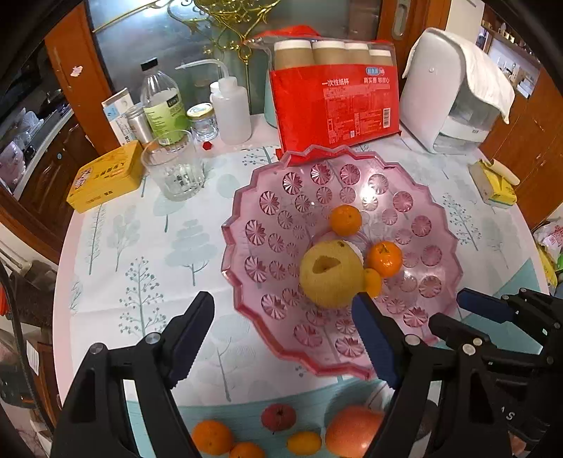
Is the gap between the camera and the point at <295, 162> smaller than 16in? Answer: Yep
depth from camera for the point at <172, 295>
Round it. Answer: 10in
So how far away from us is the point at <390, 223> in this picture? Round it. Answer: 11in
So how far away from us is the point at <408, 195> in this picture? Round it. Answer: 10in
